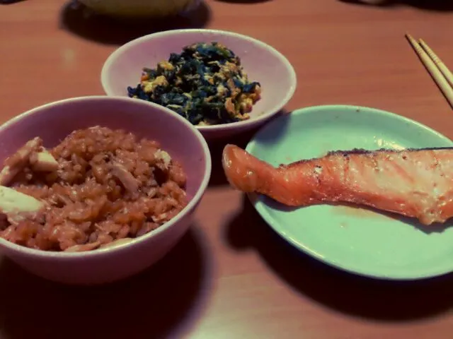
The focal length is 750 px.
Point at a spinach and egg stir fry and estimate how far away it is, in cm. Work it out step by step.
Position in the image: (201, 85)
Opposite edges: (127, 87), (260, 90)
Span in the image = sqrt((260 - 127)**2 + (90 - 87)**2) = 133 px
Real span ~ 8.6 cm
Depth = focal length * real span / span in the image = 750 * 8.6 / 133 = 48.5 cm
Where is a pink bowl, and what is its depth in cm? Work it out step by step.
Position in the image: (238, 43)
Opposite edges: (110, 56), (296, 84)
Span in the image = sqrt((296 - 110)**2 + (84 - 56)**2) = 188 px
Real span ~ 12.7 cm
Depth = focal length * real span / span in the image = 750 * 12.7 / 188 = 50.7 cm
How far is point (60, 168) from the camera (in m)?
0.39
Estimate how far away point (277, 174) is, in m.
0.42
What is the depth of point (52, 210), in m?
0.37
